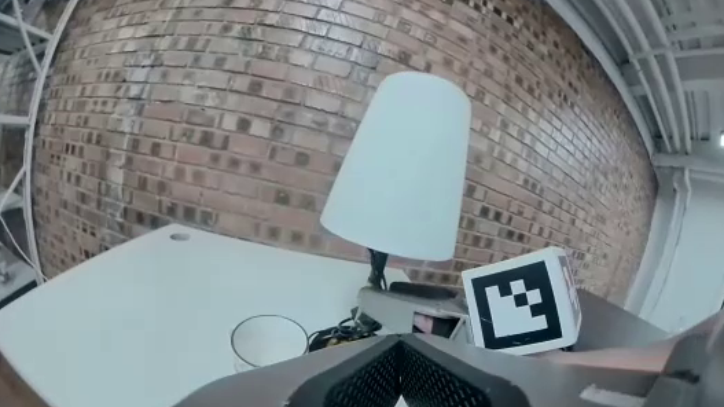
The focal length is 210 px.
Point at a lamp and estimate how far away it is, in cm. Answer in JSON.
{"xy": [396, 193], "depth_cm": 17.1}
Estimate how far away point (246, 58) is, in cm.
45.4
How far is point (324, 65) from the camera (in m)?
0.53
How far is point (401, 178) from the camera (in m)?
0.17
